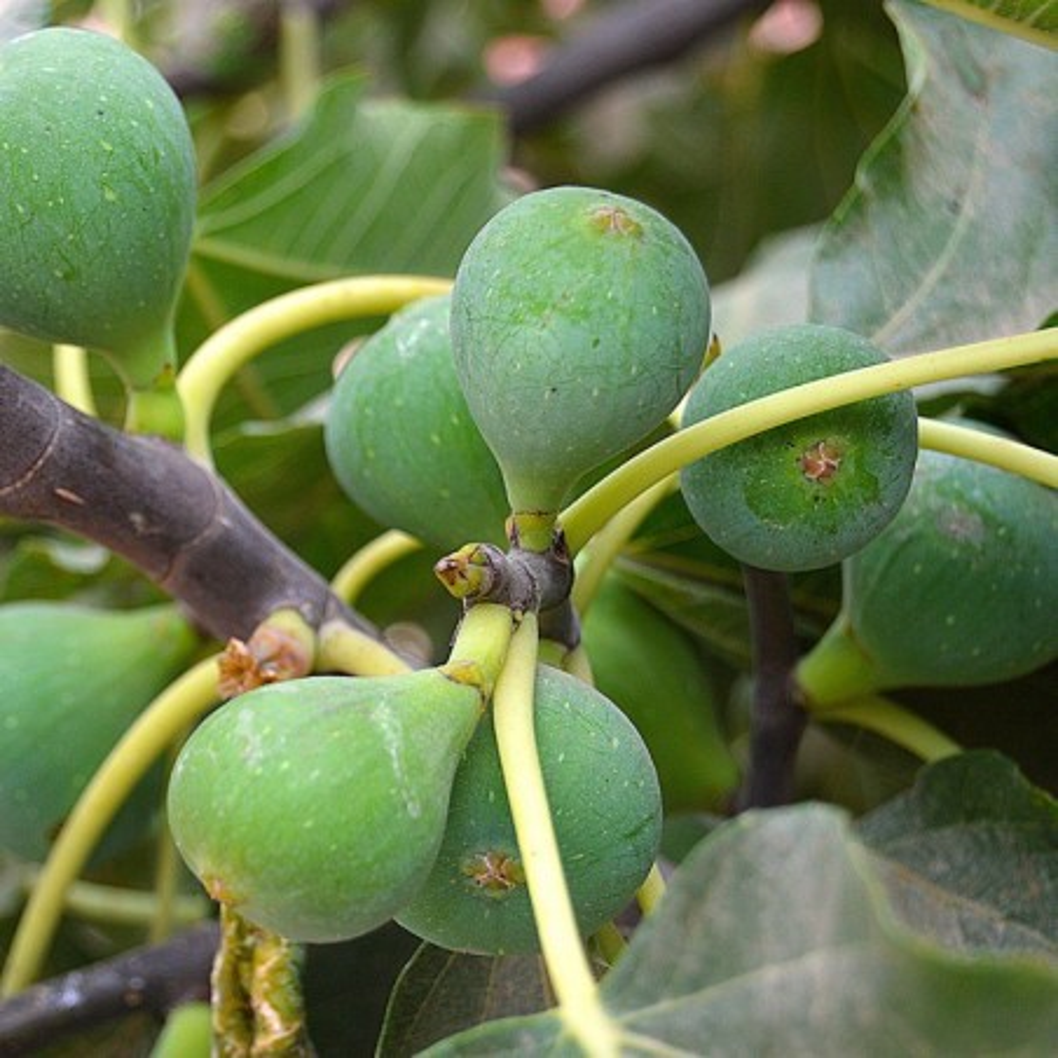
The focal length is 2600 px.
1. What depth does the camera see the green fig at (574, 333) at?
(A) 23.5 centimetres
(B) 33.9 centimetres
B
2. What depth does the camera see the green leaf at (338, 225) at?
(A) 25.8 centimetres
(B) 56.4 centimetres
B
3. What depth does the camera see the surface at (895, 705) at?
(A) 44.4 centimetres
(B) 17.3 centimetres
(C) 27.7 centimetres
A
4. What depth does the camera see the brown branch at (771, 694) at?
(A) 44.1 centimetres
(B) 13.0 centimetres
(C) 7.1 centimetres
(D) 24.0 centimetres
A
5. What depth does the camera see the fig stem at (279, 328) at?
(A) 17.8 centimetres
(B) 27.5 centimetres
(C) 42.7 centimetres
C
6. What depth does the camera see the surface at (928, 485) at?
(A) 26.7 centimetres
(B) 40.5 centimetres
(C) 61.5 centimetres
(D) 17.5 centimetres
B
